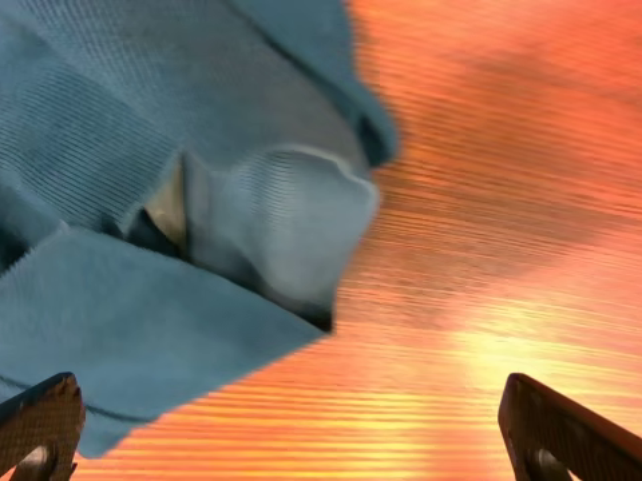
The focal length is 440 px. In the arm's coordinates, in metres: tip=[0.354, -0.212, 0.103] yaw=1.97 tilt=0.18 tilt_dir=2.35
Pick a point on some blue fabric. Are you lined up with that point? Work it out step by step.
Blue fabric: at (46, 100)
Spot straight below the gripper: (254, 236)
Offset right in the image ≈ -0.076 m
Offset up in the image ≈ 0.054 m
Image right, in the arm's axes = (cos(yaw), sin(yaw)) = (cos(1.97), sin(1.97)) = (-0.389, 0.921)
Image up, in the arm's axes = (-sin(yaw), cos(yaw)) = (-0.921, -0.389)
Move = offset right × image right + offset up × image up = -0.076 × (-0.389, 0.921) + 0.054 × (-0.921, -0.389) = (-0.020, -0.091) m
Target = tip + move = (0.354, -0.212) + (-0.020, -0.091) = (0.334, -0.303) m
Distance to move = √((-0.020)² + (-0.091)²) = 0.093 m
Lined up (within 0.02 m)? 0.093 ≥ 0.02, so no
